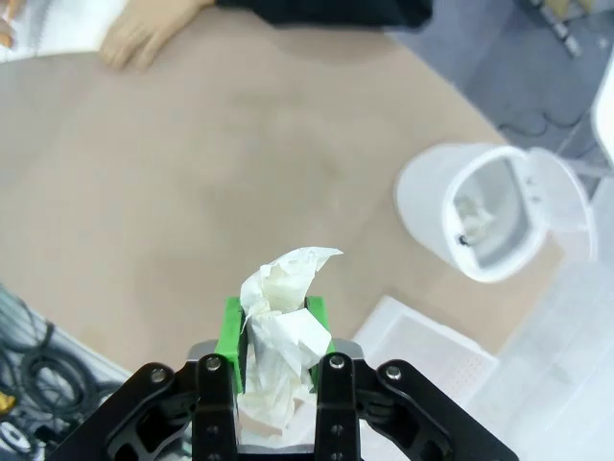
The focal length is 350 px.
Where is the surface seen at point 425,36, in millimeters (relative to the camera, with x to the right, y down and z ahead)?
(479, -822, 1198)

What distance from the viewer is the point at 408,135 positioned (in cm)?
41.9

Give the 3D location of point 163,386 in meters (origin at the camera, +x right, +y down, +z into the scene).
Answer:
(-0.042, 0.043, 0.089)

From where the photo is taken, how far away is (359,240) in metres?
0.448

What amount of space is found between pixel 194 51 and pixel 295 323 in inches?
14.66

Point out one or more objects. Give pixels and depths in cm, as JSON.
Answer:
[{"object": "crumpled paper", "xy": [474, 217], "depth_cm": 41.8}, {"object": "wad", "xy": [288, 279], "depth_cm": 12.7}]

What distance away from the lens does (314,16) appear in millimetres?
329

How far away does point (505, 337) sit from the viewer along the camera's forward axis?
0.529m

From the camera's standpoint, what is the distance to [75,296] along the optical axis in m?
0.421

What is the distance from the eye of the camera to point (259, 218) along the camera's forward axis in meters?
0.425

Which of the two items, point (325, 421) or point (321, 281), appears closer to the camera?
point (325, 421)

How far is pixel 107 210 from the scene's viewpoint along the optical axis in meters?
0.398

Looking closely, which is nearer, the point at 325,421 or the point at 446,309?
the point at 325,421

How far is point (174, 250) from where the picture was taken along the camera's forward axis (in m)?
0.422

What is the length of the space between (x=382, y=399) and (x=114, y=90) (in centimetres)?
43.7

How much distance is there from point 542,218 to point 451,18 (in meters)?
1.300

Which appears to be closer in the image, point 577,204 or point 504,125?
point 577,204

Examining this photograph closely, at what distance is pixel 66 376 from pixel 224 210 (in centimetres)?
56.7
